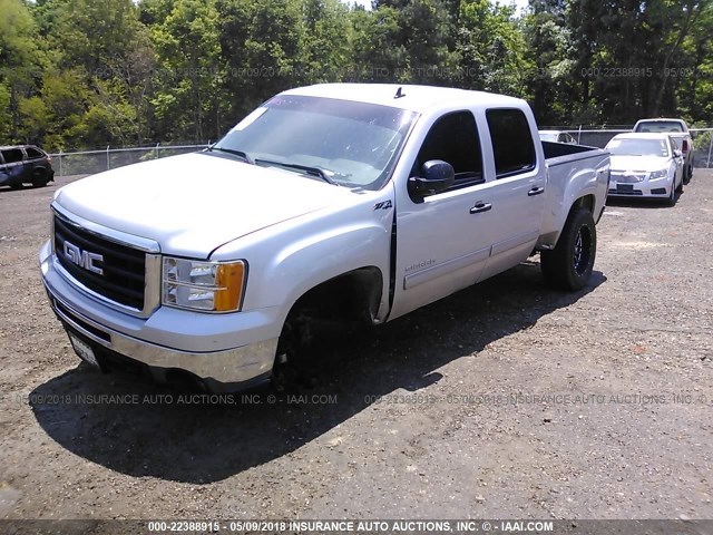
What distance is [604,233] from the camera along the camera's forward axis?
401 inches

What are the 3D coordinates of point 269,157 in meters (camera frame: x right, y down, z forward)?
(-0.64, -0.80, 4.54)

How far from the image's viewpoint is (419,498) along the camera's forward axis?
3189mm

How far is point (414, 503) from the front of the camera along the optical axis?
3.15 metres

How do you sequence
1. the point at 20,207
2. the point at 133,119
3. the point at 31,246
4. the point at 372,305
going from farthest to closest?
the point at 133,119 → the point at 20,207 → the point at 31,246 → the point at 372,305

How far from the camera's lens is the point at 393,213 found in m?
4.11

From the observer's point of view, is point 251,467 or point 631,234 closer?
point 251,467

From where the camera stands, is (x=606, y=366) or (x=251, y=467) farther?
(x=606, y=366)

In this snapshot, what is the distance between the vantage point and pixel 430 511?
310cm

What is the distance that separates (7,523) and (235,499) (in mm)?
1059

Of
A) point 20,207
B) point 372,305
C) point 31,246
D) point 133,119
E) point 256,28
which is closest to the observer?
point 372,305

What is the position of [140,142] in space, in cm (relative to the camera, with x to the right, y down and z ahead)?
(-1593, -926, 4581)

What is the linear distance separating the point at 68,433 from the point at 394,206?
2450 mm

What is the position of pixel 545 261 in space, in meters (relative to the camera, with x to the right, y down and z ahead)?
(2.00, -0.06, 6.55)

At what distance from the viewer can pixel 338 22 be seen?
1780 inches

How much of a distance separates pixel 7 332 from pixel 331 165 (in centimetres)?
314

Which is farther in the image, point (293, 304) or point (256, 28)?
point (256, 28)

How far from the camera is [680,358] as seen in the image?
5066 millimetres

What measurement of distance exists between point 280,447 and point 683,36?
3746cm

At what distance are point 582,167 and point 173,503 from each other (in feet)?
17.2

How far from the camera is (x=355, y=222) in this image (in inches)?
151

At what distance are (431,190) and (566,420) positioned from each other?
175cm

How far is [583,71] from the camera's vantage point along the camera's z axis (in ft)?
120
